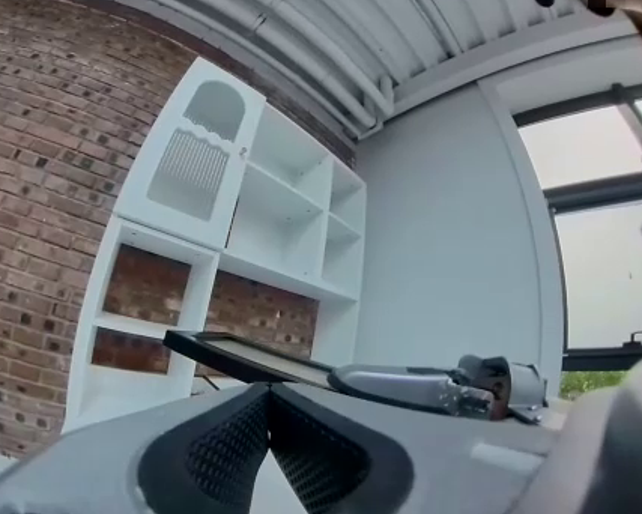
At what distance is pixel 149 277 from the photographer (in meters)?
0.658

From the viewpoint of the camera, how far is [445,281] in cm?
117.0

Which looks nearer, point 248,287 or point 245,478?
point 245,478

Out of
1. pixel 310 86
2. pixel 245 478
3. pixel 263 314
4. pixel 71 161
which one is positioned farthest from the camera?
pixel 310 86

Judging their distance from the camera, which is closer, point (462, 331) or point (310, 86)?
point (462, 331)

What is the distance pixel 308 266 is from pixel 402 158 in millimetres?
1181

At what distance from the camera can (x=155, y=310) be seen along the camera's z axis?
65.8 centimetres

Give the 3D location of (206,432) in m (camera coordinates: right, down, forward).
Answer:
(-0.033, 0.055, 0.052)

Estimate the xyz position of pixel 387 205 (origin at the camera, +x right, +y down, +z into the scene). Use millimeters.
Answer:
(450, -349, 1546)

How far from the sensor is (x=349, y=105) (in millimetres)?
1387

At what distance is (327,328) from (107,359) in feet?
3.145

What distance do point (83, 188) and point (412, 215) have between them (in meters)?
1.637

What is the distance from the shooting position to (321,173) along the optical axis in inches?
41.98

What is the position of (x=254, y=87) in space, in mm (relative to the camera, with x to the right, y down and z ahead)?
(-348, -1034, 1170)

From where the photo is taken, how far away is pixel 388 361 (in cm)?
119.5

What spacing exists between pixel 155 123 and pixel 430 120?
68.58 inches

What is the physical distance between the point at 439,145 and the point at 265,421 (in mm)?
1776

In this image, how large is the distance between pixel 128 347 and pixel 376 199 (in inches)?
64.93

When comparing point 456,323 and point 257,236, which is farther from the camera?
point 456,323

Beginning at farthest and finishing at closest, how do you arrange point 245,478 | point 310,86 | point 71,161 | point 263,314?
1. point 310,86
2. point 263,314
3. point 71,161
4. point 245,478

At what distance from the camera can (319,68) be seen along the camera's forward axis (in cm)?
115.9

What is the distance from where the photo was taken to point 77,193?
49.0cm

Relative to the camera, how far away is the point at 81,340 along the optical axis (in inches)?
11.62
